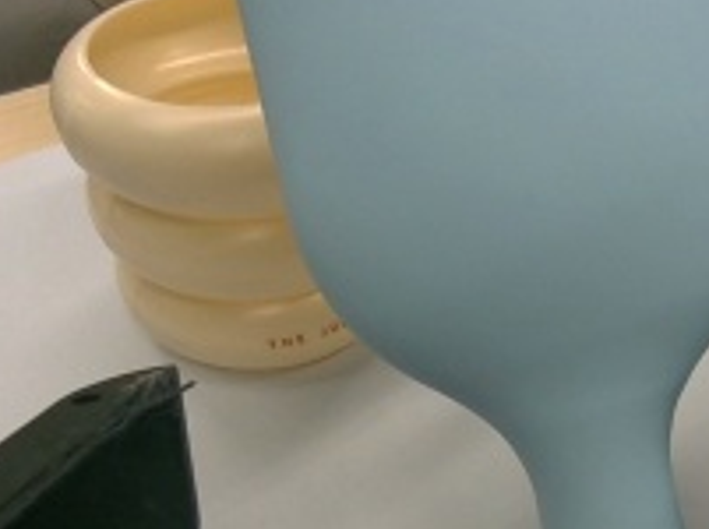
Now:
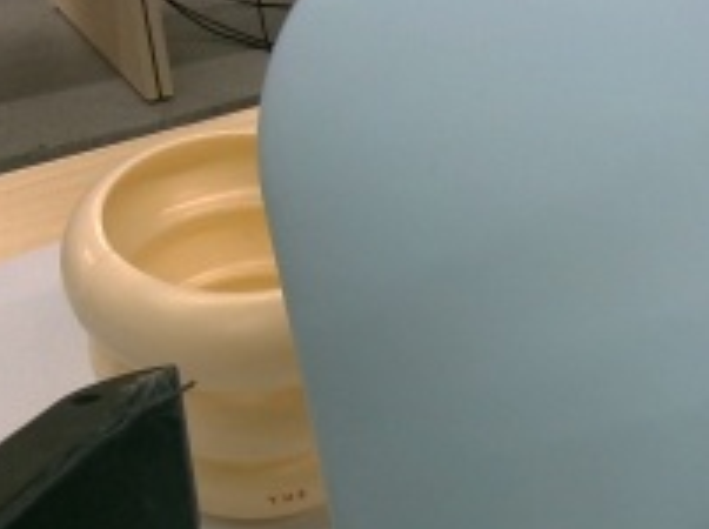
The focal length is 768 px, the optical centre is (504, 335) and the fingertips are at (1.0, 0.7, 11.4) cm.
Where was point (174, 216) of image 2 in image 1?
[173, 74]
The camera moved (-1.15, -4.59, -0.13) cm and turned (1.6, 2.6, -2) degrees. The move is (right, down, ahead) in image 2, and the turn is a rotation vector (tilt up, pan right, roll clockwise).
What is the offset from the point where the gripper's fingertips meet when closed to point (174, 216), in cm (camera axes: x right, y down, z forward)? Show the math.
In image 1: (173, 74)
Lens distortion: small
Without the rotation = (173, 74) rotated by (-1.6, -2.6, 2) degrees = (143, 81)
Disparity in y = 81 - 216 = -135 px
Pixels from centre = 81 - 335 = -254 px
Depth = (focal length · move down - pixels from centre · move ahead) / disparity = (768 · (-4.59) - (-254) · (-0.13)) / (-135) = (-3525.12 - 33.02) / (-135) = -3558.14 / (-135) = 26.4 cm
Right of the camera = (x - centre x) · depth / focal length = (174 - 504) · 26.4 / 768 = -11.3 cm
Down from the camera = (y - centre y) · depth / focal length = (216 - 335) · 26.4 / 768 = -4.1 cm
Offset = (right, down, depth) - fingertips = (-11.3, -4.1, 26.4) - (1.0, 0.7, 11.4) = (-12.3, -4.8, 15.0) cm
Between the fingers? no
